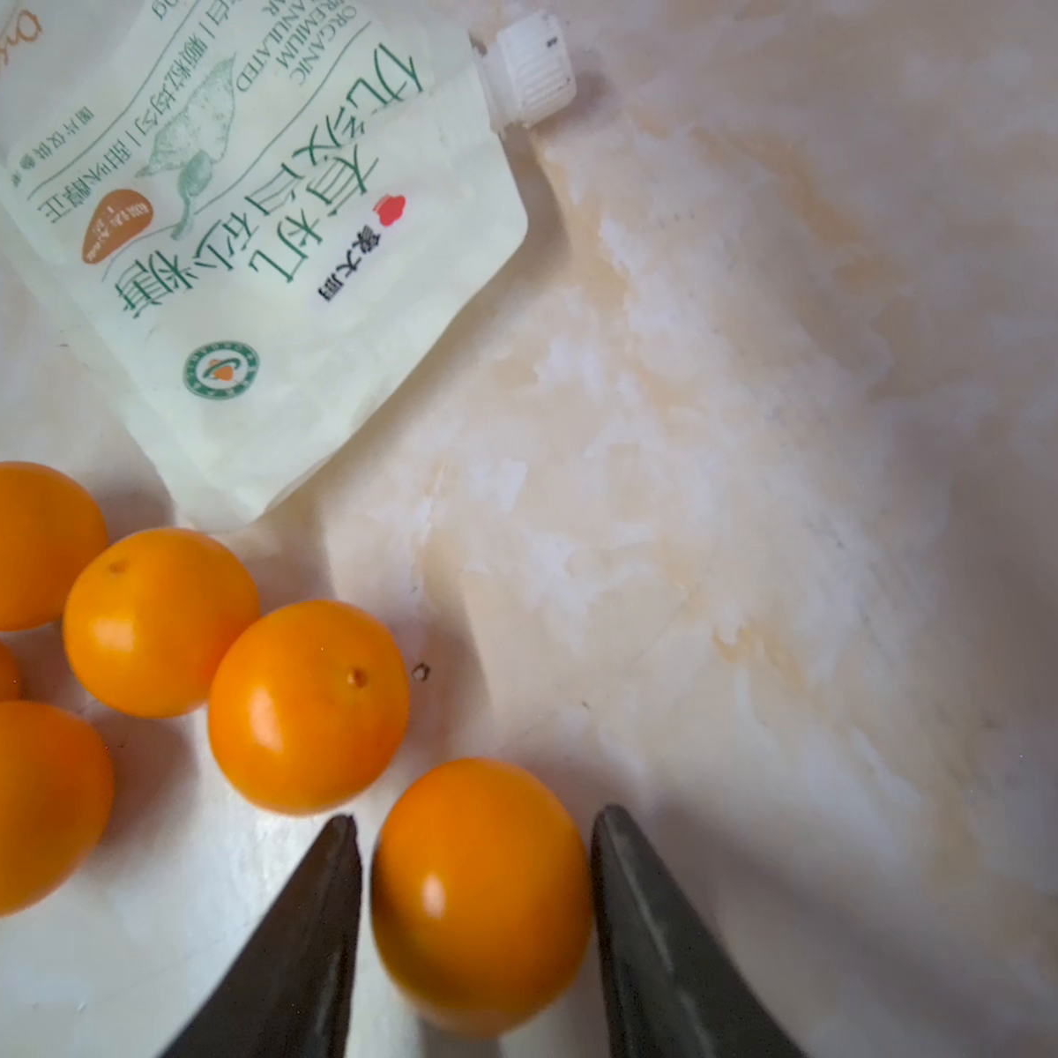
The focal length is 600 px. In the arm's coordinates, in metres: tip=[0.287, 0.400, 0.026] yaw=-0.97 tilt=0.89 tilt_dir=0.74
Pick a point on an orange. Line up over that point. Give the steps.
Orange: at (12, 531)
Going straight down, the gripper lands at: (468, 842)
Offset right in the picture ≈ -0.090 m
Offset up in the picture ≈ 0.051 m
Picture right, in the arm's axes = (cos(yaw), sin(yaw)) = (cos(-0.97), sin(-0.97)) = (0.565, -0.825)
Picture up, in the arm's axes = (-sin(yaw), cos(yaw)) = (0.825, 0.565)
Move = offset right * picture right + offset up * picture up = -0.090 * (0.565, -0.825) + 0.051 * (0.825, 0.565) = (-0.009, 0.103) m
Target = tip + move = (0.287, 0.400) + (-0.009, 0.103) = (0.278, 0.503) m
Length of the move = sqrt((-0.009)^2 + 0.103^2) = 0.103 m
Lined up to begin with (within 0.02 m)? 0.103 >= 0.02, so no
